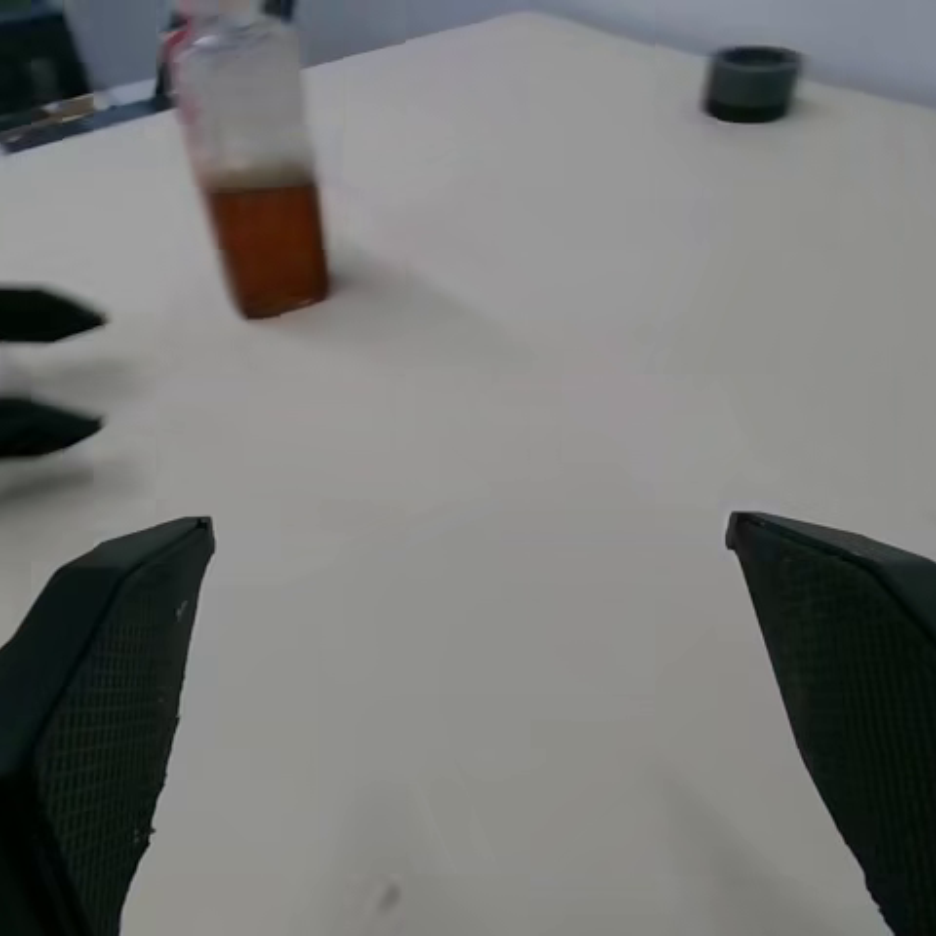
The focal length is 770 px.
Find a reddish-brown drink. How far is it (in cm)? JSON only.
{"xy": [268, 248], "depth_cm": 39.7}
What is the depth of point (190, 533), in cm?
9.6
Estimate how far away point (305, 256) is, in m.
0.407
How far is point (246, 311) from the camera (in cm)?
41.4
